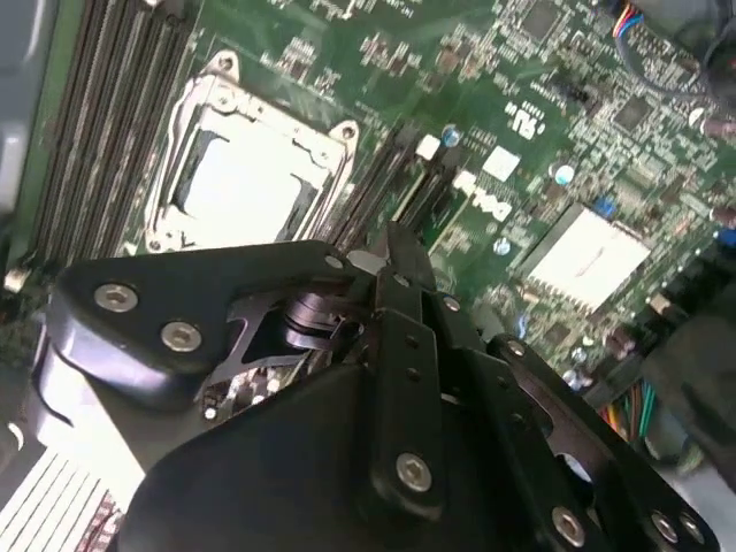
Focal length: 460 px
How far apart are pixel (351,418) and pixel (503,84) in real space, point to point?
About 162 millimetres
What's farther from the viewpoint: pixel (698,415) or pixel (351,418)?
Pixel (698,415)
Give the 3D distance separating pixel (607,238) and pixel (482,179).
About 66 millimetres
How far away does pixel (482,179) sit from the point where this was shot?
About 209 millimetres
